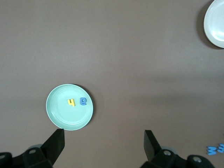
The camera sees the cream plate at (215,22) at a depth of 0.51 m.
In this image, the depth of pixel (172,73) is roughly 0.55 m.
In the real scene, the cream plate at (215,22) and pixel (172,73) are separated by 0.24 m, point to point.
Pixel (75,14) lies at roughly 0.54 m from the camera.
The distance from the camera to pixel (120,21) is 0.53 m.
